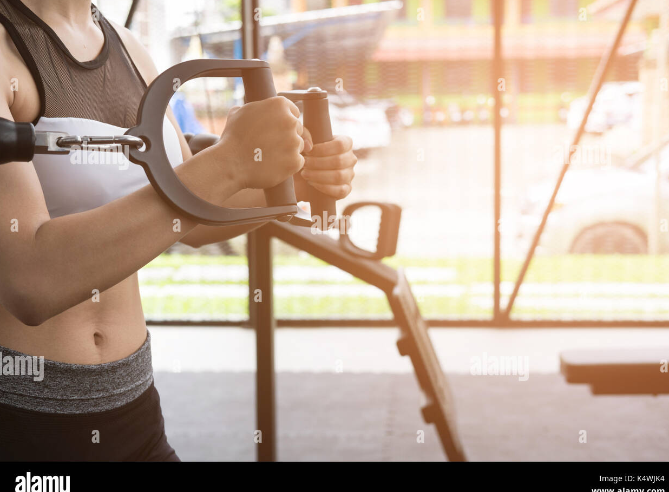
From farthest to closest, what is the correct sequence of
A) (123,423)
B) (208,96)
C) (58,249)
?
(208,96), (123,423), (58,249)

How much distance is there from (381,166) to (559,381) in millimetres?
1500

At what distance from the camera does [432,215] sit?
3847 mm

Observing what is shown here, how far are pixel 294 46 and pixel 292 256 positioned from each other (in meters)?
1.23

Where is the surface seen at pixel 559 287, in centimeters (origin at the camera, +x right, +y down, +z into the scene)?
(131, 24, 390)

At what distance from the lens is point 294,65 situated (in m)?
3.64

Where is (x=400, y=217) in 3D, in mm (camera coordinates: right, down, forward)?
(113, -49, 1149)

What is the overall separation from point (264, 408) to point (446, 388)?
0.48 meters

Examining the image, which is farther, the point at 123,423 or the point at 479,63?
the point at 479,63

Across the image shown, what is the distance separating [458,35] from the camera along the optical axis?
3.59m

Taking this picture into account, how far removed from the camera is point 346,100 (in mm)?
3648

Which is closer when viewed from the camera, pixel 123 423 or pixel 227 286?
pixel 123 423

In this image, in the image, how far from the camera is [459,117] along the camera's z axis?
3.66 metres

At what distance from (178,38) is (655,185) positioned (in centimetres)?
268

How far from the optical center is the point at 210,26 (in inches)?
142

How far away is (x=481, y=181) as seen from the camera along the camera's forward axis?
3.73 metres

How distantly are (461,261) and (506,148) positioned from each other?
777 millimetres

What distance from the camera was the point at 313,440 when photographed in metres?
2.44

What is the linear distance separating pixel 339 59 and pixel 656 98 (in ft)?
5.56

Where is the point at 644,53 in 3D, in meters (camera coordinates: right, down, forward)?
(1.62, -1.00, 3.50)

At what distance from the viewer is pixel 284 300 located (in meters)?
3.96

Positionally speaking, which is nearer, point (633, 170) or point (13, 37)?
point (13, 37)

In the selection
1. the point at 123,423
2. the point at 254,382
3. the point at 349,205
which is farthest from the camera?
the point at 254,382
